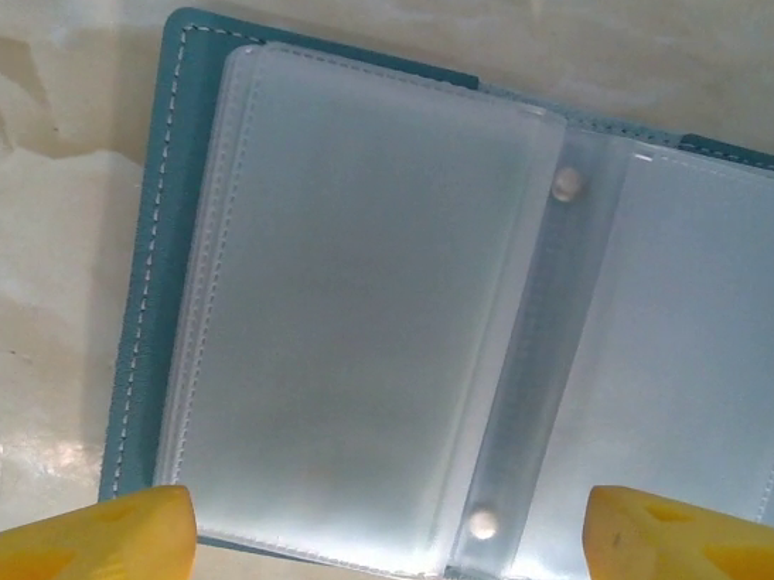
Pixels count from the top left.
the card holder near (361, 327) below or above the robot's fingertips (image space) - above
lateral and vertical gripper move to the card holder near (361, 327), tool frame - left: 0.006 meters and up: 0.022 meters
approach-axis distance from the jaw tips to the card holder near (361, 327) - 0.026 meters
